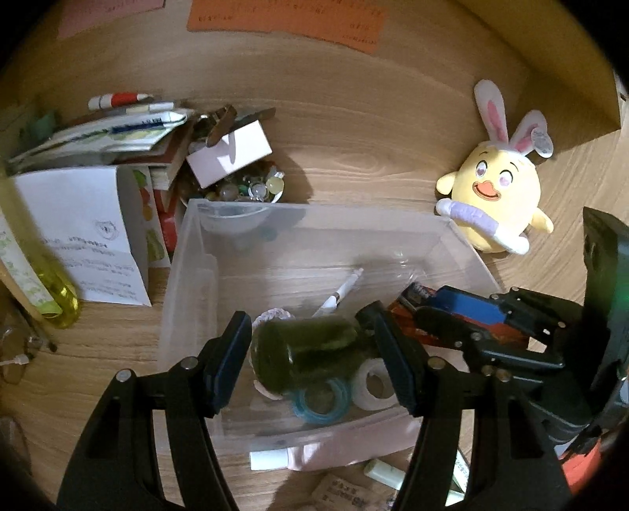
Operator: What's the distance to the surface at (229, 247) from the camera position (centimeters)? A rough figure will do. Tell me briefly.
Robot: Its depth is about 21 cm.
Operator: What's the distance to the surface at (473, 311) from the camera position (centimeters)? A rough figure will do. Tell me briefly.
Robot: Its depth is about 15 cm.
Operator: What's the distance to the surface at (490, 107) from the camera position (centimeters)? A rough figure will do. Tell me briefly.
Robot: Its depth is about 25 cm.
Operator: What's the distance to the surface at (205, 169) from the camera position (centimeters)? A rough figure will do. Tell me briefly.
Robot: Its depth is about 19 cm.
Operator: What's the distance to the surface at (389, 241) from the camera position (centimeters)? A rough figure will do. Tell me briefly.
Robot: Its depth is about 25 cm.
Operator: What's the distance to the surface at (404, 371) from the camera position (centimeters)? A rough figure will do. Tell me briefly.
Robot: Its depth is about 8 cm.
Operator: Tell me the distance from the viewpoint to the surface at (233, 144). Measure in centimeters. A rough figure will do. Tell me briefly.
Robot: Maybe 19 cm.
